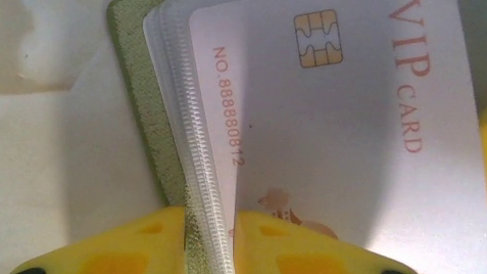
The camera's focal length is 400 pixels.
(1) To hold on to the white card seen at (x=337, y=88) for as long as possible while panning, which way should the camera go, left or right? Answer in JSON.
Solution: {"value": "right"}
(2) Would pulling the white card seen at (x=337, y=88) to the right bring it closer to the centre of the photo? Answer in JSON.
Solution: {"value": "no"}
